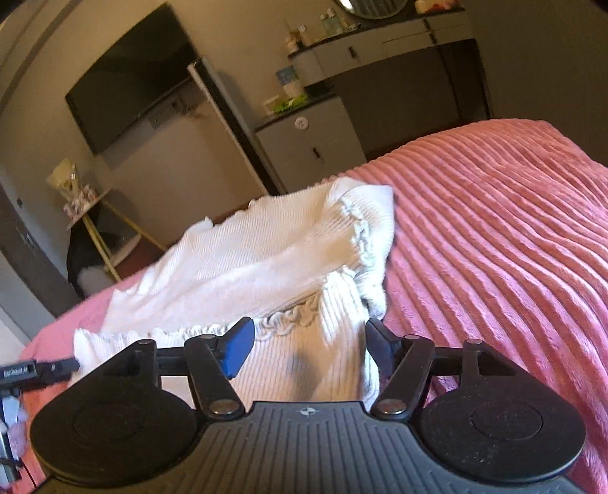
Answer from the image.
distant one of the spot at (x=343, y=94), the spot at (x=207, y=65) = the spot at (x=343, y=94)
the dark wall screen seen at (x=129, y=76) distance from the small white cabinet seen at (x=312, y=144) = 125 cm
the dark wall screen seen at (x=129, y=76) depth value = 121 cm
